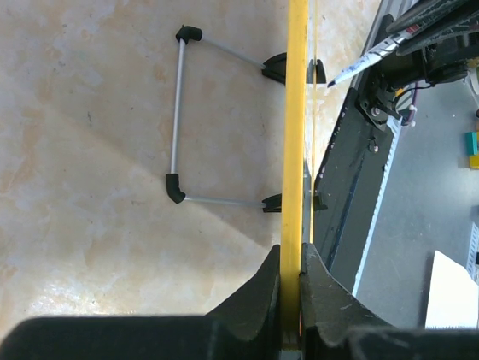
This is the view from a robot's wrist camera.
- The marker located at (388, 46) is the goal; which way does the yellow strip located at (292, 198) move relative to the camera: farther or closer?
Options: farther | closer
- farther
- Which way must the marker located at (388, 46) move to be centred horizontally in the photo, right or left?
Options: left | right
- left
- To bring the marker located at (388, 46) to the yellow strip located at (292, 198), is the motion to the right or to the left in the image?
Options: left | right
- left
- Starting at the marker located at (388, 46) in the picture, would you move down or up to reach the yellow strip located at (292, 198)?
Options: up | down
- down
